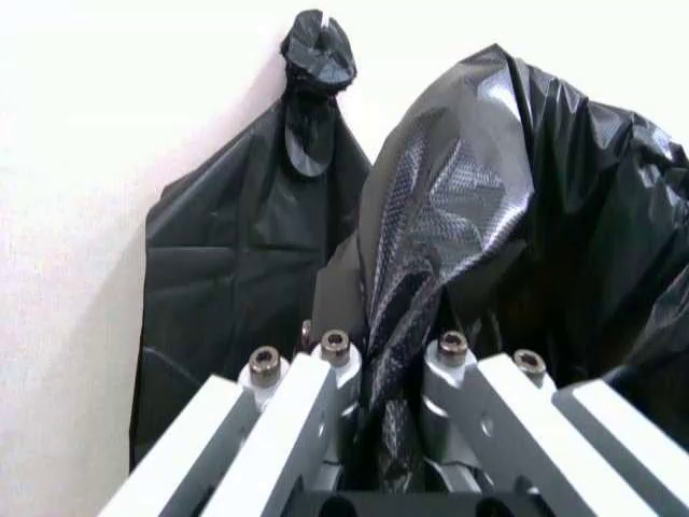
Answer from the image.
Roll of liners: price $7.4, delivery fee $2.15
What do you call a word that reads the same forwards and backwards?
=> A word that reads the same in both directions is called a palindrome.
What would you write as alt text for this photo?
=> Robot gripper with shiny black plastic bags
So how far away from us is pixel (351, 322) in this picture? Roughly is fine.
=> roughly 11 cm
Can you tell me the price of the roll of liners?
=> The roll of liners is priced at $7.4.
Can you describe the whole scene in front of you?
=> My white and grey gripper fingers reach in from the bottom edge, with shiny crumpled black plastic bunched between them. To the left is another piece of black plastic, flatter and with a knotted or bunched top. Behind everything is a plain, pale surface.
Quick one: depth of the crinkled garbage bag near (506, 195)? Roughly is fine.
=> roughly 10 cm
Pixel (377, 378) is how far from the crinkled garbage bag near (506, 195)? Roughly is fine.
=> roughly 5 cm
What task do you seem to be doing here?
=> Gripping a black plastic bag
